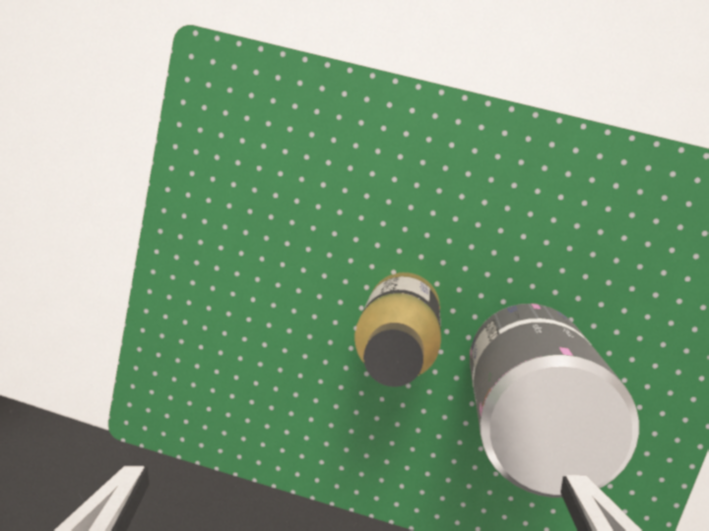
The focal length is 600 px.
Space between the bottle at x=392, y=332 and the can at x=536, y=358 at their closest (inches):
1
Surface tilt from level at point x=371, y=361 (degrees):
0
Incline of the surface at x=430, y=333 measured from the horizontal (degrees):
63
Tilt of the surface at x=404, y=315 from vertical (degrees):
27
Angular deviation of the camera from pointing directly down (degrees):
13
